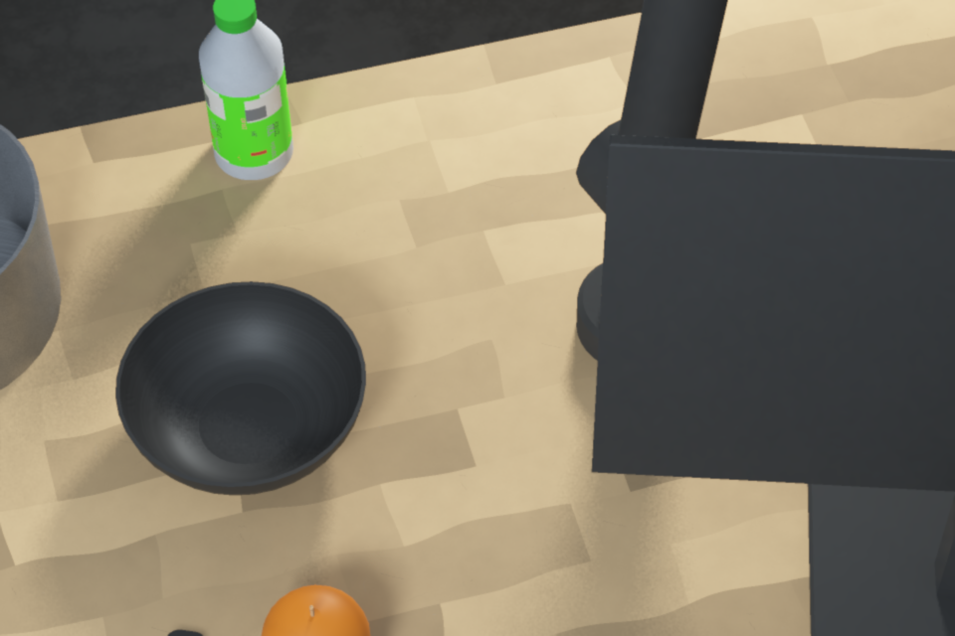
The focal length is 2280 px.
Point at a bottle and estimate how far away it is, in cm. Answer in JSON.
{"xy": [246, 92], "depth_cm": 166.0}
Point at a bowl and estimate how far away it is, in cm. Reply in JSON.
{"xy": [241, 387], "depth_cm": 161.9}
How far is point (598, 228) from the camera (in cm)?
170.7
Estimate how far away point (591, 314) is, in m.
1.615
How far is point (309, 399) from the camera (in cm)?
160.9
